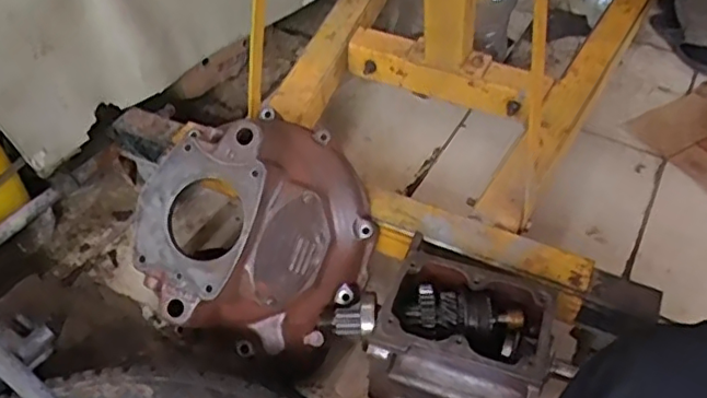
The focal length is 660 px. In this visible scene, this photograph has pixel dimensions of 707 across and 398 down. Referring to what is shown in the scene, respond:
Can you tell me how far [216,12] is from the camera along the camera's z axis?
4.049 feet

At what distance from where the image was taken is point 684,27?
150.7 centimetres

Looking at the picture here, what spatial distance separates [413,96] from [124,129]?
560mm

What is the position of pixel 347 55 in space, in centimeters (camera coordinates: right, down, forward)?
(-1.2, -28.4, 130.0)

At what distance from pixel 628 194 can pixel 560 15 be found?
0.611m

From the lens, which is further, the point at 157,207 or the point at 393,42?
the point at 393,42

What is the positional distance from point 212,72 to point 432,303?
2.554 ft

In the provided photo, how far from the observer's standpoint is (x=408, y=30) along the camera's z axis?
138.3 cm

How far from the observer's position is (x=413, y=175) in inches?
49.33

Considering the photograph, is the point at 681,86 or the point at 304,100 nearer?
the point at 304,100

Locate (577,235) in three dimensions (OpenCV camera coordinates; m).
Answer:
(0.395, 0.065, 1.163)

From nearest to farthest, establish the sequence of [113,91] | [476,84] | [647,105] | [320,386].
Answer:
[320,386]
[113,91]
[476,84]
[647,105]

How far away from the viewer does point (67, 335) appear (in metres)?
0.963

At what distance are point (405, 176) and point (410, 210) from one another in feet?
0.930

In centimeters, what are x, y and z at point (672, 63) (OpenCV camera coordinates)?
(72.9, -30.9, 150.7)

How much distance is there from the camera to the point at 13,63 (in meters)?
0.977

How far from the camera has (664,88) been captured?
1.460 m

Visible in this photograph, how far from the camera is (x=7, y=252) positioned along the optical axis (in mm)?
1089

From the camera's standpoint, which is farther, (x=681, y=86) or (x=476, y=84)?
(x=681, y=86)

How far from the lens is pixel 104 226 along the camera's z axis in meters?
1.160

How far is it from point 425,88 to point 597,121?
364mm

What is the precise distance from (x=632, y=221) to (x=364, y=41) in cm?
60.5

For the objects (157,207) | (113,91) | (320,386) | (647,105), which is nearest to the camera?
(157,207)
